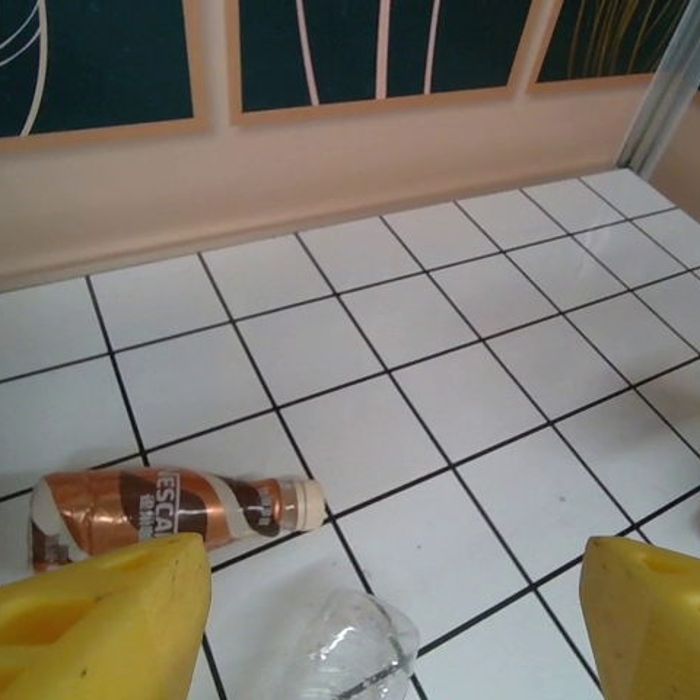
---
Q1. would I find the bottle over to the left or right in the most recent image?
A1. left

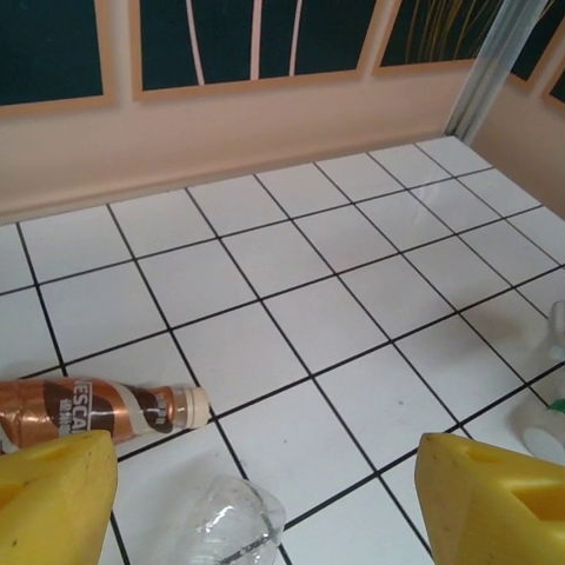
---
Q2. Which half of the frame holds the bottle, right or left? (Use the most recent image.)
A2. left

